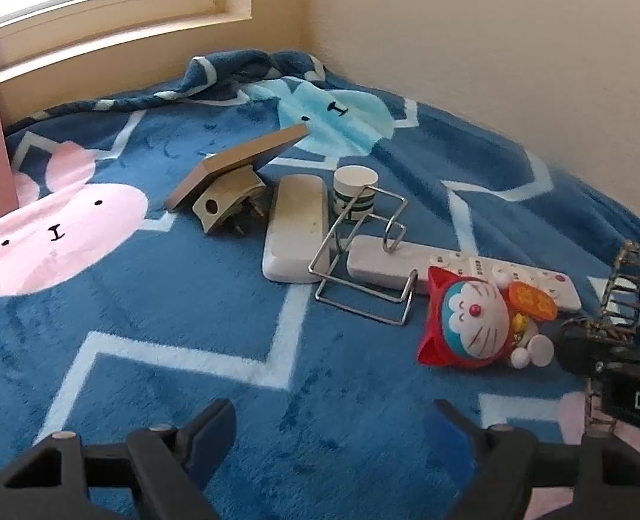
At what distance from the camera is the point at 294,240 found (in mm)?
272

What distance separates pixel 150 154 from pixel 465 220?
289mm

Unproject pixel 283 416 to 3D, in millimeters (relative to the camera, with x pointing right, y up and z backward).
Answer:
(-17, -70, -190)

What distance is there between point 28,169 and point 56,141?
4.1cm

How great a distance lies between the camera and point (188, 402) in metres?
0.19

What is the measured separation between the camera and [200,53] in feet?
1.60

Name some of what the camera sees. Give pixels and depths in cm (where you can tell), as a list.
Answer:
- blue fleece blanket (167, 351): 21.6 cm
- striped white jar (351, 187): 29.8 cm
- wire rack (366, 291)
- plug adapter (227, 205): 27.5 cm

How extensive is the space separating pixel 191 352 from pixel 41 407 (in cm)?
8.7

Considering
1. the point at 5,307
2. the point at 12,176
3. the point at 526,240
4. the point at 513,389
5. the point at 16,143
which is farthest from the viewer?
the point at 16,143

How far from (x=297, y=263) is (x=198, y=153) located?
19.8cm

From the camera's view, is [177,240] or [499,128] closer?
[177,240]

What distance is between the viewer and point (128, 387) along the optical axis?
19.7 centimetres

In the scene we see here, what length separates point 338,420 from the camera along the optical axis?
0.619 feet

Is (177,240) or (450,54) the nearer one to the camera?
(177,240)

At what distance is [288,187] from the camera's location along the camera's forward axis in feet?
1.05

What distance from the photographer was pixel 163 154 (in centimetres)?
39.3

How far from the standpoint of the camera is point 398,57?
447 millimetres

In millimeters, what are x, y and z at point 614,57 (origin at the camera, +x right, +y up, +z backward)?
(229, 167, -265)
